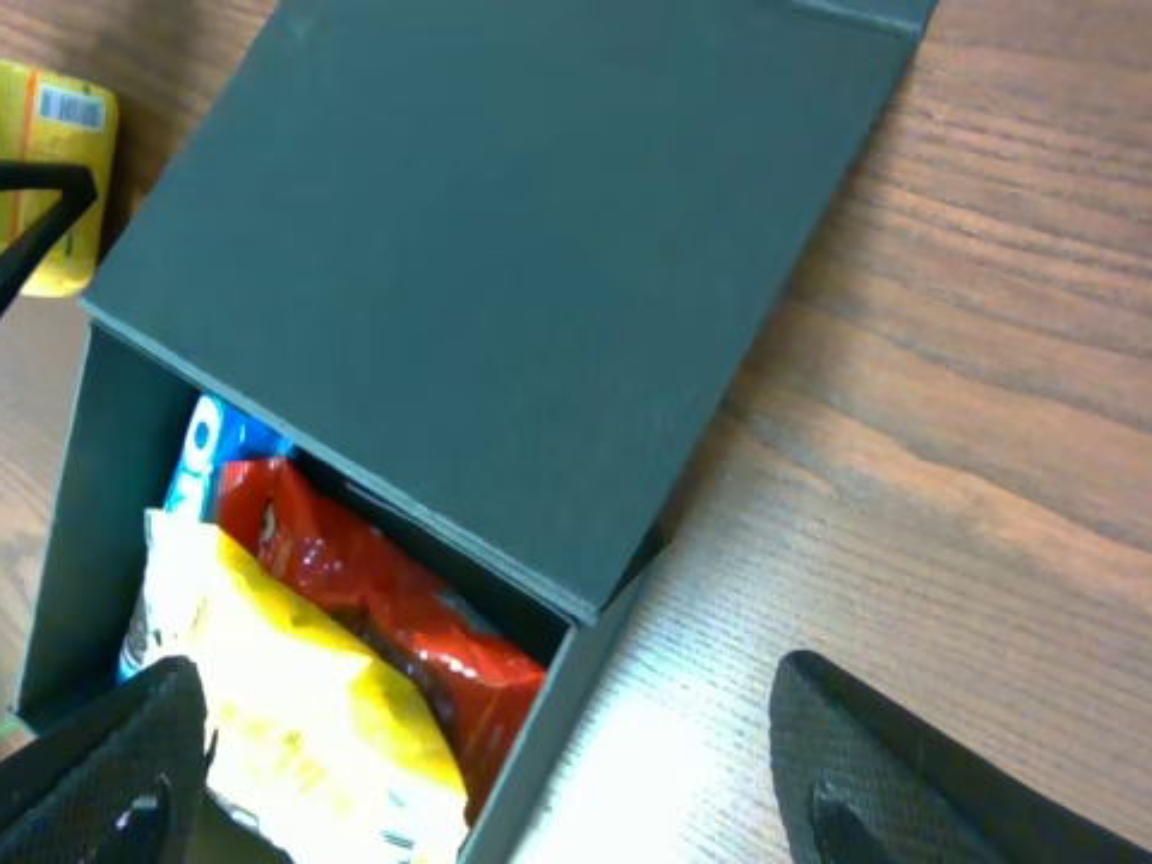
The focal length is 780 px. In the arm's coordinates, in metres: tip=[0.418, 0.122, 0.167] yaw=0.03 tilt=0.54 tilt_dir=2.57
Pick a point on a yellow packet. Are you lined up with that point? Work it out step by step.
Yellow packet: pixel (332, 771)
Where the gripper would land: (722, 471)
Gap right in the image ≈ -0.109 m
Gap up in the image ≈ -0.100 m
Image right, in the arm's axes = (cos(yaw), sin(yaw)) = (cos(0.03), sin(0.03)) = (1.000, 0.030)
Image up, in the arm's axes = (-sin(yaw), cos(yaw)) = (-0.030, 1.000)
Move = gap right · image right + gap up · image up = -0.109 · (1.000, 0.030) + (-0.100) · (-0.030, 1.000) = (-0.106, -0.103) m
New position = tip + move = (0.418, 0.122) + (-0.106, -0.103) = (0.312, 0.019) m
Length of the move = √((-0.106)² + (-0.103)²) = 0.148 m
Lined up (within 0.02 m)? 0.148 ≥ 0.02, so no
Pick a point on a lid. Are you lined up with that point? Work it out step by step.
Lid: pixel (454, 253)
Where the gripper would land: (722, 471)
Gap right in the image ≈ -0.070 m
Gap up in the image ≈ 0.068 m
Image right, in the arm's axes = (cos(yaw), sin(yaw)) = (cos(0.03), sin(0.03)) = (1.000, 0.030)
Image up, in the arm's axes = (-sin(yaw), cos(yaw)) = (-0.030, 1.000)
Move = gap right · image right + gap up · image up = -0.070 · (1.000, 0.030) + 0.068 · (-0.030, 1.000) = (-0.072, 0.066) m
New position = tip + move = (0.418, 0.122) + (-0.072, 0.066) = (0.346, 0.188) m
Length of the move = √((-0.072)² + 0.066²) = 0.098 m
Lined up (within 0.02 m)? 0.098 ≥ 0.02, so no
